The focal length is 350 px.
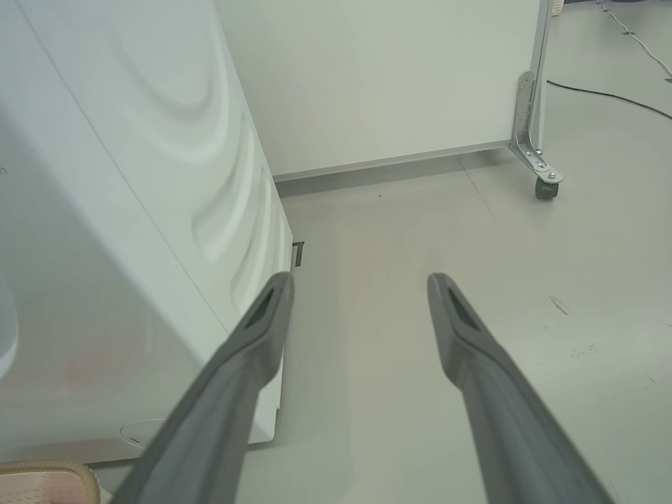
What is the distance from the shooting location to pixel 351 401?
468 mm

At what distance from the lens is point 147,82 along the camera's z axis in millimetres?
287

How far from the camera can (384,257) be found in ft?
2.249

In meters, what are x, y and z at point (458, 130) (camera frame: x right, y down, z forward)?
(0.272, -0.275, 0.787)

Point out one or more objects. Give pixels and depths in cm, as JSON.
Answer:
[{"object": "caster", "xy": [544, 187], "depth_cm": 70.6}]

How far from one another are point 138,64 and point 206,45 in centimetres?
20.3

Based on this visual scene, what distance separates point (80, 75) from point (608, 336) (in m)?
0.640

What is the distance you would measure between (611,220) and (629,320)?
253 millimetres

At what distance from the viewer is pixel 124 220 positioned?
0.226 m

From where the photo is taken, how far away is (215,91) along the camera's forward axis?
1.471ft

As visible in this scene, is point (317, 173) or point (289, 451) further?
point (317, 173)

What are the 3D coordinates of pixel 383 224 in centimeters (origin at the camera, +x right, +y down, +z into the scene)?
(10.2, -6.4, 77.0)

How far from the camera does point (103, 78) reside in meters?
0.231

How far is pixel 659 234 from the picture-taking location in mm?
594

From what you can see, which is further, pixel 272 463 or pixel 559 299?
pixel 559 299

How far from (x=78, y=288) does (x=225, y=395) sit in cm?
21.5

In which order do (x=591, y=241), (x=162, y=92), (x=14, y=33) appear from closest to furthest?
(x=14, y=33), (x=162, y=92), (x=591, y=241)

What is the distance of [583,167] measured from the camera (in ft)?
2.621
